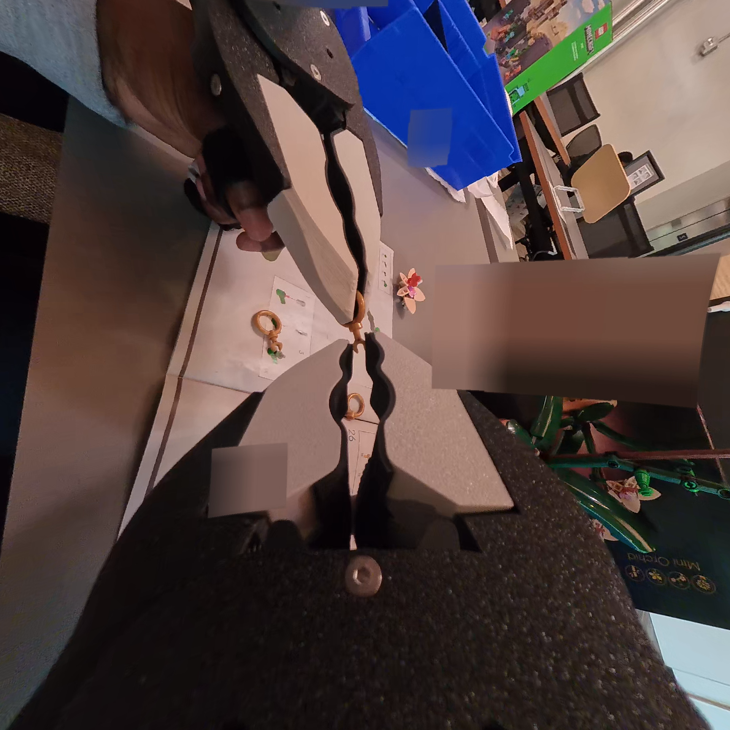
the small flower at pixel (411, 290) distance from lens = 33.2 centimetres
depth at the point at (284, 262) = 23.5 centimetres
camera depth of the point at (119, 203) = 16.6 centimetres
